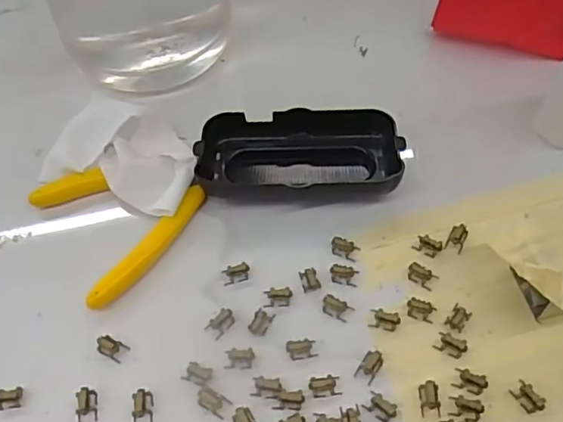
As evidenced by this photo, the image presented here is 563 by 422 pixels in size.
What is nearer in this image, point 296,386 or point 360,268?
point 296,386

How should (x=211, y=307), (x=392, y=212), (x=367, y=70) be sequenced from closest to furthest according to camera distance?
(x=211, y=307), (x=392, y=212), (x=367, y=70)

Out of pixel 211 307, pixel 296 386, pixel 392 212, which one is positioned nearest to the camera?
pixel 296 386

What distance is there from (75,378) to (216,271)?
84 mm

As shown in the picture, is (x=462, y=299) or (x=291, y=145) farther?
(x=291, y=145)

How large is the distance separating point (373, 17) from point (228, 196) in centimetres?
18.1

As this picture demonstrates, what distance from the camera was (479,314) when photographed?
270 millimetres

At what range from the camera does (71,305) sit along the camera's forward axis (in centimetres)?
28.8

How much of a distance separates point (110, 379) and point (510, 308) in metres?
0.195

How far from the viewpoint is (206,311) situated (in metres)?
0.280

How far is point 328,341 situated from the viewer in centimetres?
26.8

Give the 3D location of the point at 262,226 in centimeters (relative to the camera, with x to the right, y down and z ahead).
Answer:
(-1.1, 0.9, 30.6)

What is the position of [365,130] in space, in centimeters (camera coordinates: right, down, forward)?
(4.9, -4.7, 32.3)

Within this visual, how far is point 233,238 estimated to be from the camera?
303 mm

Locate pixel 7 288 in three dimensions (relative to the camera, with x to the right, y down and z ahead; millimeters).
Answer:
(-144, 41, 297)

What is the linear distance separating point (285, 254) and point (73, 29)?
0.201m

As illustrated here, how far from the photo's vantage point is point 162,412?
0.255 metres

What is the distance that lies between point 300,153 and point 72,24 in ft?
0.551

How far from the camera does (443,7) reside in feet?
1.169

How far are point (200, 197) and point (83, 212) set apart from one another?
6.7 centimetres

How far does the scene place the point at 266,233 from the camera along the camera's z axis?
304 millimetres

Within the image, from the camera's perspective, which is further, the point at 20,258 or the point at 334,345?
the point at 20,258

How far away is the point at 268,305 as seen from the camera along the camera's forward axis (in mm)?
279
